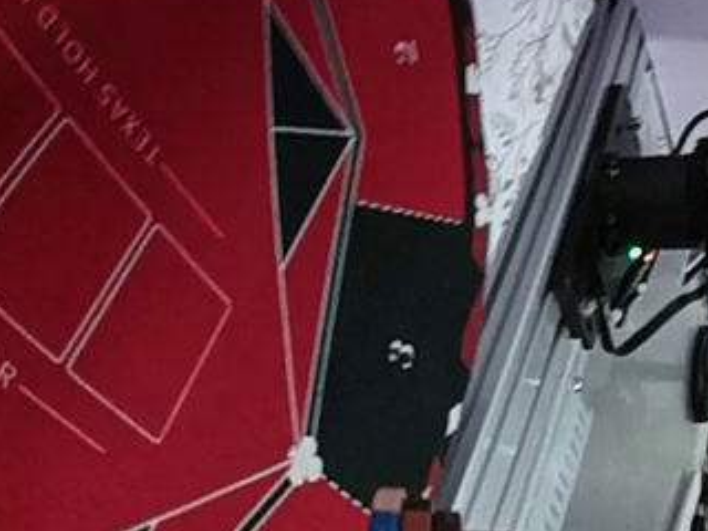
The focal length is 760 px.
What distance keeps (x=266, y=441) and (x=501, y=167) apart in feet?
0.653

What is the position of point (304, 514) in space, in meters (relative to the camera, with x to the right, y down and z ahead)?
(-0.017, 0.080, 0.235)

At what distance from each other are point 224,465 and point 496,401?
18.2 centimetres

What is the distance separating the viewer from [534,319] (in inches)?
15.47

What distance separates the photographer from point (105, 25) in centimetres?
17.3

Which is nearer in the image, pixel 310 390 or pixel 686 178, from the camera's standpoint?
pixel 310 390

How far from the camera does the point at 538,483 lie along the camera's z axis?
389 millimetres

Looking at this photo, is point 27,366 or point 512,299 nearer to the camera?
point 27,366

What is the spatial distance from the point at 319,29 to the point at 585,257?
0.250 metres

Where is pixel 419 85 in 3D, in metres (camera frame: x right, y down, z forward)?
(0.025, -0.071, 0.293)

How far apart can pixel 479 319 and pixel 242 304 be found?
149mm

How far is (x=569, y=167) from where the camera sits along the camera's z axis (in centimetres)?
43.5

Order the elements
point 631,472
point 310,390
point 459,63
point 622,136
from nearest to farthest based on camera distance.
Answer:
point 310,390, point 459,63, point 622,136, point 631,472

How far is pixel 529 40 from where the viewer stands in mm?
394

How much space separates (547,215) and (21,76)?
31.3cm

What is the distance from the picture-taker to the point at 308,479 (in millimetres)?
237

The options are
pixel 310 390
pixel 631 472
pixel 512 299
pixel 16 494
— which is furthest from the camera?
pixel 631 472

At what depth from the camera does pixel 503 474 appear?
36.0 centimetres

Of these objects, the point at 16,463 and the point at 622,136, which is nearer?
the point at 16,463

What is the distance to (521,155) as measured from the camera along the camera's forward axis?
382mm

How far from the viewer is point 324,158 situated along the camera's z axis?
24.5 centimetres

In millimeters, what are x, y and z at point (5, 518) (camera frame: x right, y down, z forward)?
(-78, 57, 151)

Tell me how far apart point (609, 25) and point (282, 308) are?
0.437 meters
